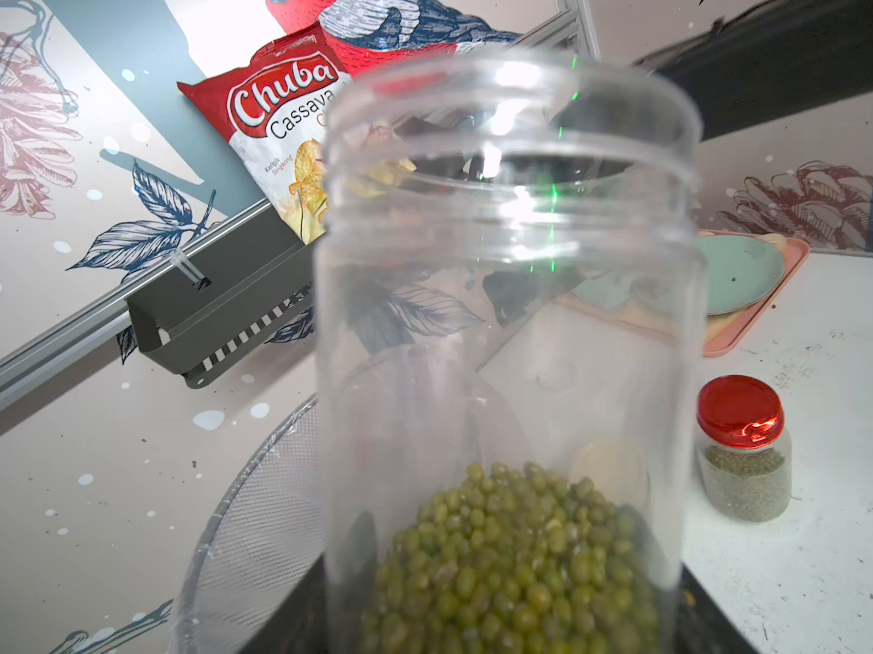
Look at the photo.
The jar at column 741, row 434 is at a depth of 30 centimetres.
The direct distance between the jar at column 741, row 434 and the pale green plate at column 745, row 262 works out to 41 centimetres.
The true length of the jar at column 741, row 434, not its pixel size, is 14 centimetres.
